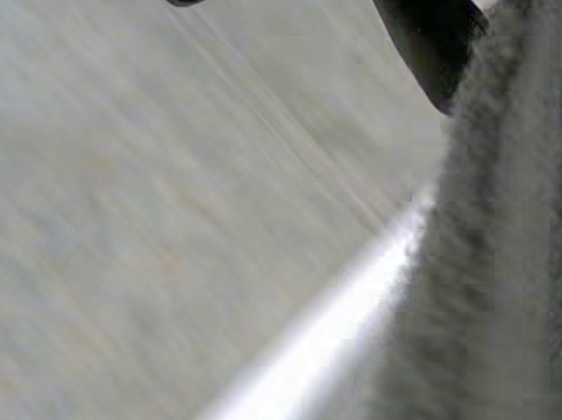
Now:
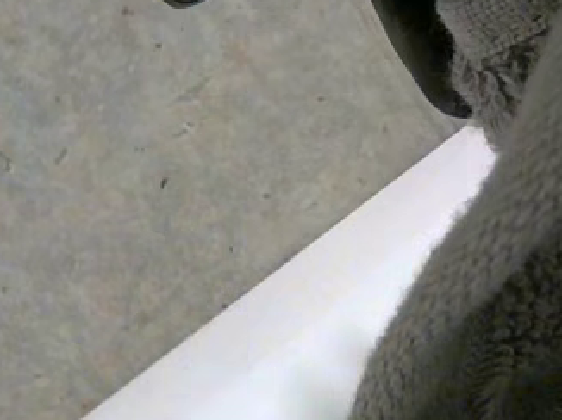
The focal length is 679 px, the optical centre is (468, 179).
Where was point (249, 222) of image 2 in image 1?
[217, 342]
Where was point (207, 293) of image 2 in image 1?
[189, 408]
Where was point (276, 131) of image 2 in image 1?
[231, 260]
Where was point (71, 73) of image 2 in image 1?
[50, 245]
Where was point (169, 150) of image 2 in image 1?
[141, 293]
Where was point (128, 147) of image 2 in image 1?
[106, 297]
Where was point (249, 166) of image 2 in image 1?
[211, 294]
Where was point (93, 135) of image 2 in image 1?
[76, 292]
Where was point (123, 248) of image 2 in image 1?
[112, 383]
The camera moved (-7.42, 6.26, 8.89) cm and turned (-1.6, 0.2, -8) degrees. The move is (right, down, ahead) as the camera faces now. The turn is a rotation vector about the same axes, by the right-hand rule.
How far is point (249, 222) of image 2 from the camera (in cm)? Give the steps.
Same point in image 1: (217, 342)
Lens distortion: small
With the camera's turn undone = (217, 342) rotated by (1.6, -0.2, 8) degrees = (197, 286)
Parallax in y = 286 − 222 = 64 px
Pixels from centre = 286 − 179 = 107 px
Depth = (focal length × move down − pixels from centre × move ahead) / parallax = (679 × 6.26 − 107 × 8.89) / 64 = (4250.54 − 951.23) / 64 = 3299.31 / 64 = 51.6 cm
